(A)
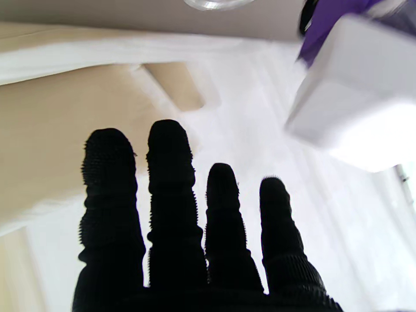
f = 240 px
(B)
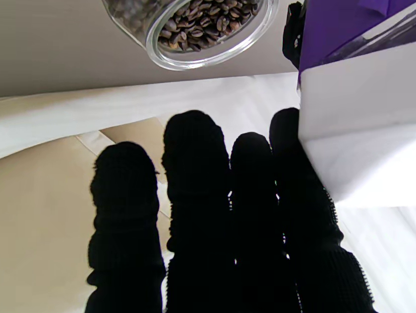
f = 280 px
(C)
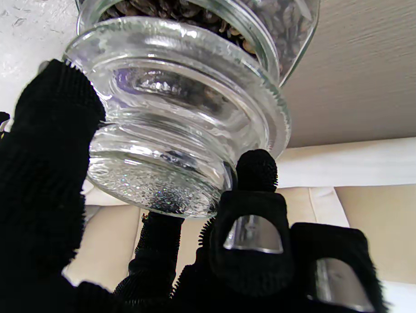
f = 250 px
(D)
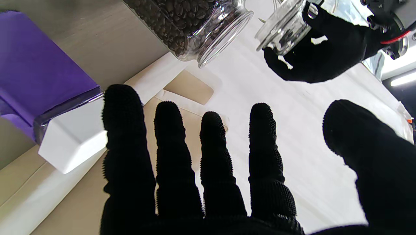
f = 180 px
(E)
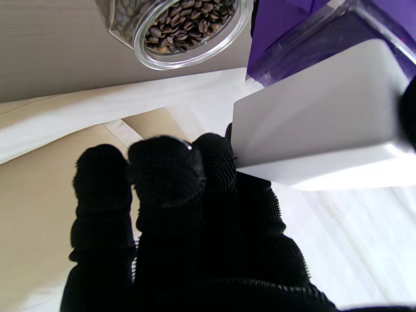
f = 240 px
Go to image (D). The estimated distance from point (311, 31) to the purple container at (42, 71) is 31.9 cm.
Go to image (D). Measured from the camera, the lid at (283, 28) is 23.0 cm away.
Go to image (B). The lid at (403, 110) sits 7.2 cm from the camera.
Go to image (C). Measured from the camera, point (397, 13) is 21.5 cm away.
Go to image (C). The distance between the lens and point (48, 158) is 5.9 cm.
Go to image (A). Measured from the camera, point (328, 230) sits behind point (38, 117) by 21.4 cm.
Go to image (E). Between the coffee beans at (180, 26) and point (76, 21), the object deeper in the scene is point (76, 21).
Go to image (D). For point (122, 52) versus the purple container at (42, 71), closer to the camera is the purple container at (42, 71).
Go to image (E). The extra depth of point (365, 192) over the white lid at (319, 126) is 56.4 cm.
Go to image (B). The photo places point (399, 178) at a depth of 8.9 cm.
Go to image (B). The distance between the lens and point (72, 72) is 41.1 cm.
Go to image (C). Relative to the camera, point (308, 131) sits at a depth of 39.2 cm.
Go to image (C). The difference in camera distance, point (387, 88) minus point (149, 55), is 19.5 cm.
